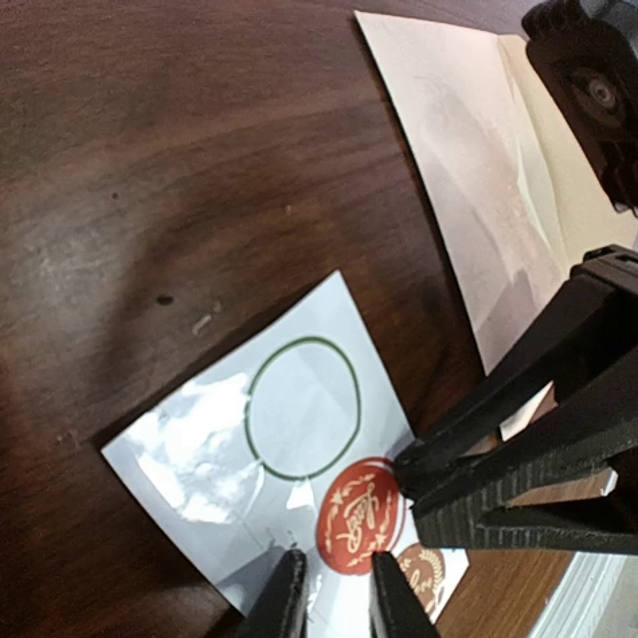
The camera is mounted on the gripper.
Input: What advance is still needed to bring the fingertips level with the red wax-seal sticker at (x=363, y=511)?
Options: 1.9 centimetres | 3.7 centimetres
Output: 1.9 centimetres
